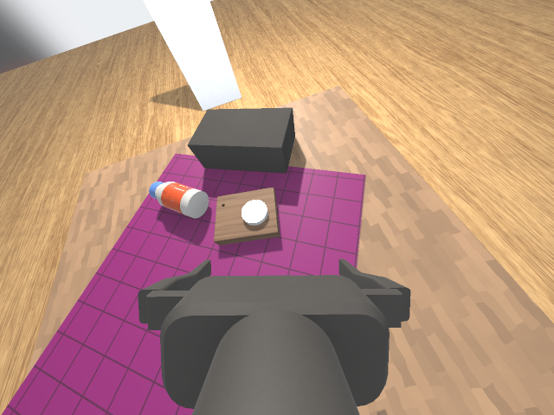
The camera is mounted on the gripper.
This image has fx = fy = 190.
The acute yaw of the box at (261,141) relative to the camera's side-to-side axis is 12°.
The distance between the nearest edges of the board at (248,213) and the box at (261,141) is 4 cm.
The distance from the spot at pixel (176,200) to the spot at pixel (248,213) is 11 cm.
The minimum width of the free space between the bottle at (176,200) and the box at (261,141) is 6 cm.
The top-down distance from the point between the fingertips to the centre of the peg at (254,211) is 10 cm.
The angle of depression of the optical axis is 60°.
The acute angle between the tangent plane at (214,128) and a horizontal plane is 0°.
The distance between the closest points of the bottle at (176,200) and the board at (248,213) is 2 cm.
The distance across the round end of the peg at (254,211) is 4 cm.
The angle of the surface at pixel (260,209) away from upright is 90°.
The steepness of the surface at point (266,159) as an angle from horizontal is 90°.
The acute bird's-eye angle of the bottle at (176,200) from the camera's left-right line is 24°.
